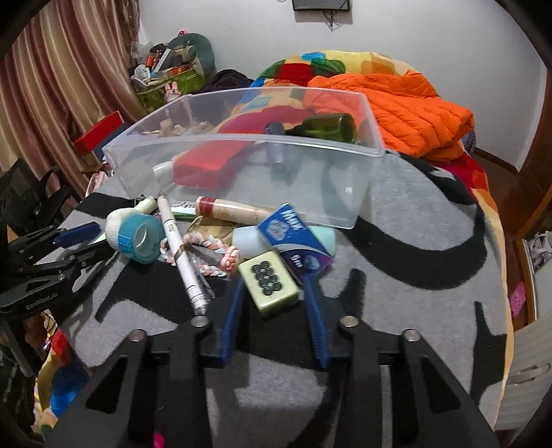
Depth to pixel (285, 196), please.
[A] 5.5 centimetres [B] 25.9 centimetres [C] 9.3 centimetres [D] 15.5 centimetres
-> D
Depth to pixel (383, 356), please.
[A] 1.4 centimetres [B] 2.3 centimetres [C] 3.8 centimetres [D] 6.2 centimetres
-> D
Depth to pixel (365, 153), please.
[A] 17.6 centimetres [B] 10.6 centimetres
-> B
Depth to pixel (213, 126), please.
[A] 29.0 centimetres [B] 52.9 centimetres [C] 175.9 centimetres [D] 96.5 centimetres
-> A
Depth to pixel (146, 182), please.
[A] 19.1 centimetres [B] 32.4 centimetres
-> A
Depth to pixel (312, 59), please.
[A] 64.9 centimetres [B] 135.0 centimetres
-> A
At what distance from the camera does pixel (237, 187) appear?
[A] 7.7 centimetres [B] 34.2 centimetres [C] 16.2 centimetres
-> C
